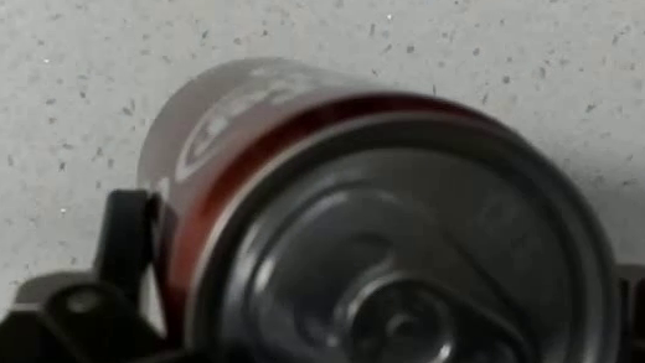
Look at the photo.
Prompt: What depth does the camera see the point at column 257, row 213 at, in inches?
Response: 4.7 in

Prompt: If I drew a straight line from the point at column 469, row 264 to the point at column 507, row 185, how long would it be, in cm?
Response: 1.2 cm

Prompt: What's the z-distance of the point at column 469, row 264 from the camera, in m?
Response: 0.126 m

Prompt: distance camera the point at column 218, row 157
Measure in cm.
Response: 13.2 cm

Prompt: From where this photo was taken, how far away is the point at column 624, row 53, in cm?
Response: 33.1 cm

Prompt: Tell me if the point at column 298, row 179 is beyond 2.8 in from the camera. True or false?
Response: true

